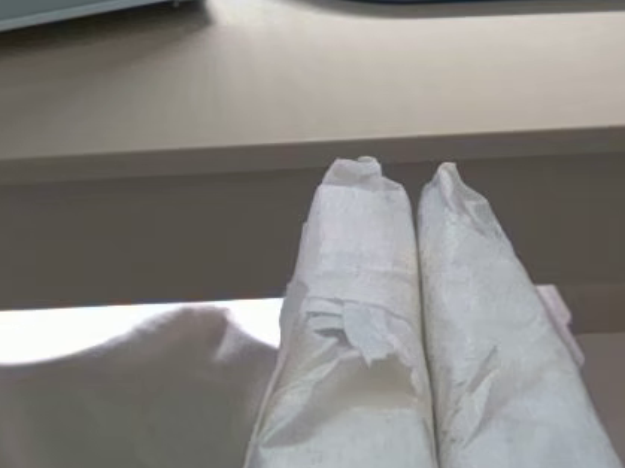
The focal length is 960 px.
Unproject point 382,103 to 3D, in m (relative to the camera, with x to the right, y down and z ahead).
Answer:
(0.033, -0.061, 0.461)

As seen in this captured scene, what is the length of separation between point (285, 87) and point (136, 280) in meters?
0.124

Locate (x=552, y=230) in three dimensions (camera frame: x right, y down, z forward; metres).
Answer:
(0.118, -0.001, 0.477)

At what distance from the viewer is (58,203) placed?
1.515 ft

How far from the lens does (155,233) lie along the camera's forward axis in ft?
1.555

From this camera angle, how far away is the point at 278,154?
443mm

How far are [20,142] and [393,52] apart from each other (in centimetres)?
18.8

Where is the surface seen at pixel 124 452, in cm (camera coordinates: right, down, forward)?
(-14.4, 16.8, 74.0)

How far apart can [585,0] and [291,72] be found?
0.172 m

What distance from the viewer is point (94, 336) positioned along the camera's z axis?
0.708m

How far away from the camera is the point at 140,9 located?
550mm

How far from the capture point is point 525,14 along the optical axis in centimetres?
52.5

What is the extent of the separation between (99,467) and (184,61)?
0.375 m

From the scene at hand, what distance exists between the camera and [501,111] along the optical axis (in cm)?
45.1

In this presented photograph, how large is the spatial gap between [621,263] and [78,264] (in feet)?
0.908

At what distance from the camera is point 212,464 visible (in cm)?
74.0

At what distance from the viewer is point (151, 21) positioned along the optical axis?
1.771ft
